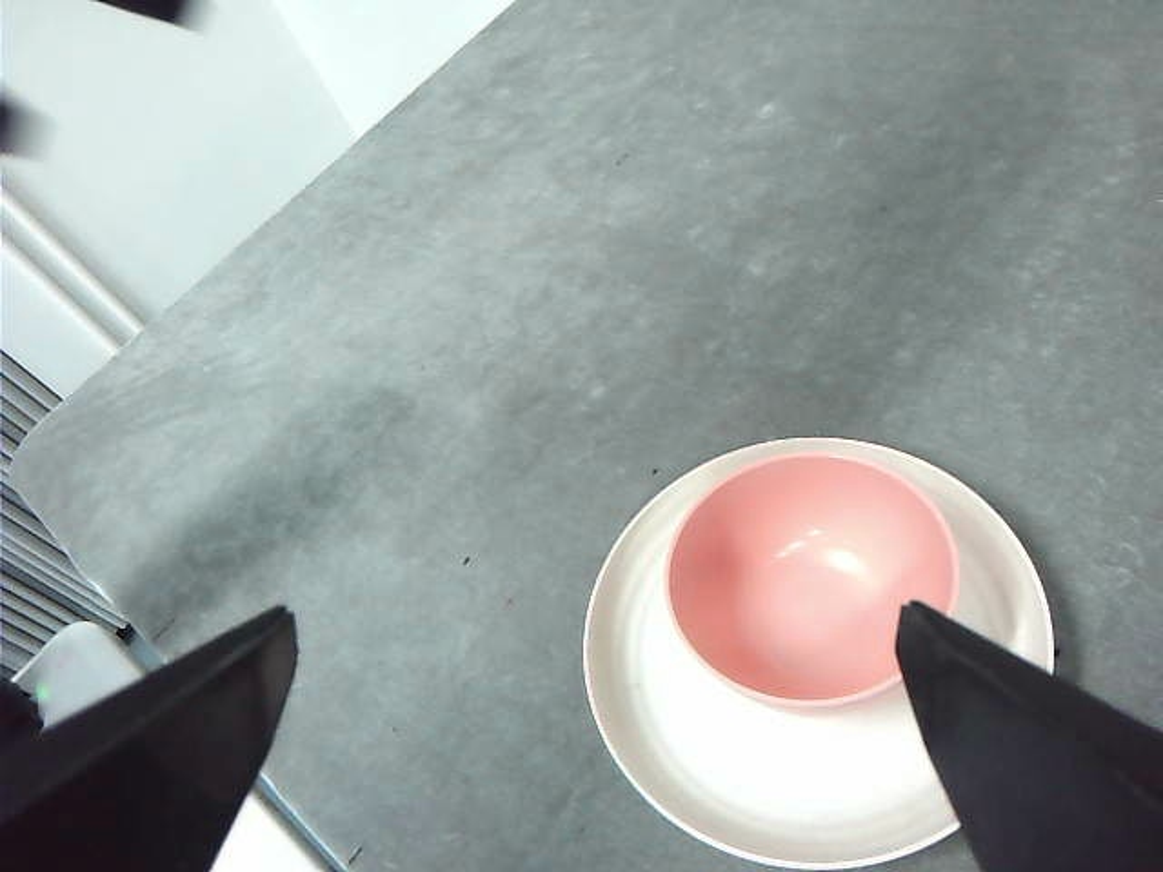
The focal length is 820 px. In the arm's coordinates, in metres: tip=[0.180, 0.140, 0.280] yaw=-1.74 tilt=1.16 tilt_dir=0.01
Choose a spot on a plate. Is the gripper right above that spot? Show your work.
Plate: pixel (802, 789)
Where the gripper would land: below the picture
Gap right in the picture ≈ -0.008 m
Gap up in the picture ≈ 0.064 m
Picture right, in the arm's axes = (cos(yaw), sin(yaw)) = (cos(-1.74), sin(-1.74)) = (-0.168, -0.986)
Picture up, in the arm's axes = (-sin(yaw), cos(yaw)) = (0.986, -0.168)
Move = gap right × picture right + gap up × picture up = -0.008 × (-0.168, -0.986) + 0.064 × (0.986, -0.168) = (0.064, -0.003) m
New position = tip + move = (0.180, 0.140) + (0.064, -0.003) = (0.244, 0.137) m
Distance to move = √(0.064² + (-0.003)²) = 0.064 m
Lined up (within 0.02 m)? 0.064 ≥ 0.02, so no
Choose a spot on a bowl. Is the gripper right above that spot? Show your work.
Bowl: pixel (796, 562)
Where the gripper would land: below the picture
Gap right in the picture ≈ 0.009 m
Gap up in the picture ≈ 0.170 m
Picture right, in the arm's axes = (cos(yaw), sin(yaw)) = (cos(-1.74), sin(-1.74)) = (-0.168, -0.986)
Picture up, in the arm's axes = (-sin(yaw), cos(yaw)) = (0.986, -0.168)
Move = gap right × picture right + gap up × picture up = 0.009 × (-0.168, -0.986) + 0.170 × (0.986, -0.168) = (0.166, -0.037) m
New position = tip + move = (0.180, 0.140) + (0.166, -0.037) = (0.346, 0.103) m
Distance to move = √(0.166² + (-0.037)²) = 0.170 m
Lined up (within 0.02 m)? 0.170 ≥ 0.02, so no
